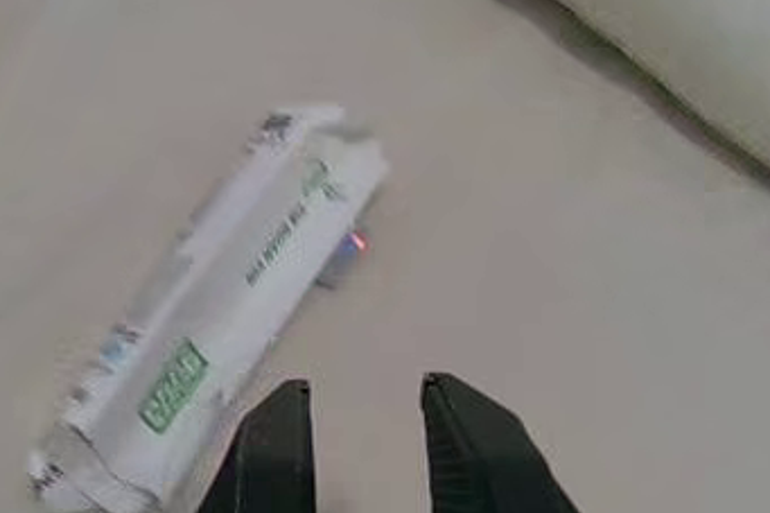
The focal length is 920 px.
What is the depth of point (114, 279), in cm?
23.7
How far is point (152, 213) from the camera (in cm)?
25.2
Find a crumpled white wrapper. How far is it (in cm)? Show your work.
Position in the image: (208, 317)
Edges: (149, 280), (262, 353)
Span in pixels = √((262 - 149)² + (353 - 280)²) = 135 px
True span ≈ 3.3 cm
Depth = focal length × true span / span in pixels = 920 × 3.3 / 135 = 22.5 cm
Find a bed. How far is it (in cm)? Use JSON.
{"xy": [610, 346], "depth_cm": 25.3}
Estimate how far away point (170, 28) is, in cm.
29.7
